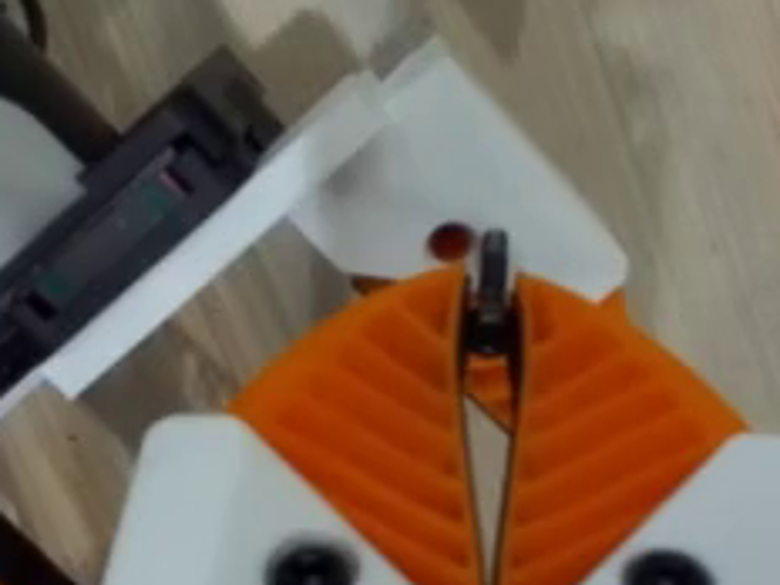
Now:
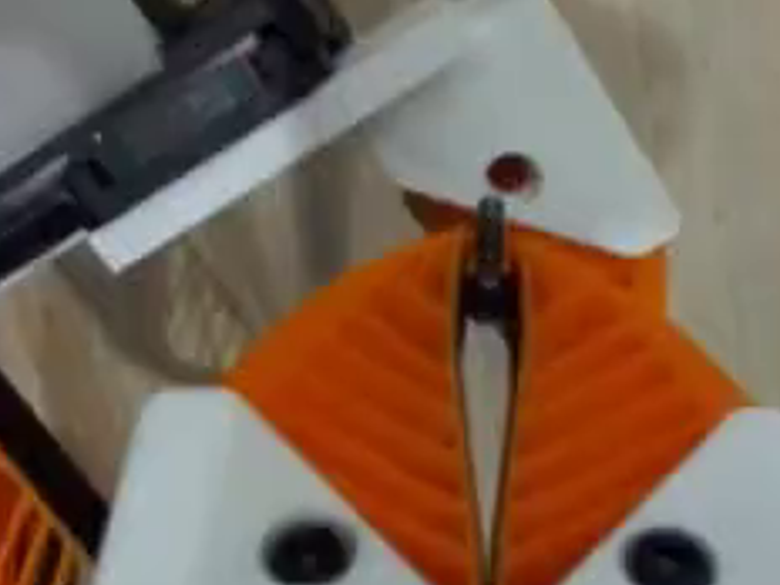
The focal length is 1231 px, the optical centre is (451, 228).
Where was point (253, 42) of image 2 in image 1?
[171, 154]
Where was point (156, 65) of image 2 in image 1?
[80, 191]
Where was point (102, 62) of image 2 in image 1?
[26, 196]
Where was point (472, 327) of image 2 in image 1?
moved
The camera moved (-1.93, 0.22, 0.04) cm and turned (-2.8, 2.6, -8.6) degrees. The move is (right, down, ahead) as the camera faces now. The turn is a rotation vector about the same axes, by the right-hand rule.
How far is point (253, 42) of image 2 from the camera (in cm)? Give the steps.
Match in image 1: (171, 154)
Lens distortion: small
Without the rotation = (171, 154) rotated by (2.8, -2.6, 8.6) degrees = (129, 46)
Shift in x = 129 - 253 = -124 px
Pixels from centre = 129 - 451 = -322 px
Depth = (focal length · move right - pixels from centre · move ahead) / shift = (1231 · (-1.93) - (-322) · 0.04) / (-124) = (-2375.83 - (-12.88)) / (-124) = -2362.95 / (-124) = 19.1 cm
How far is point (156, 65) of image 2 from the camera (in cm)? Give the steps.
Match in image 1: (80, 191)
Lens distortion: small
Without the rotation = (80, 191) rotated by (2.8, -2.6, 8.6) degrees = (31, 69)
Shift in x = 31 - 156 = -125 px
Pixels from centre = 31 - 451 = -420 px
Depth = (focal length · move right - pixels from centre · move ahead) / shift = (1231 · (-1.93) - (-420) · 0.04) / (-125) = (-2375.83 - (-16.8)) / (-125) = -2359.03 / (-125) = 18.9 cm
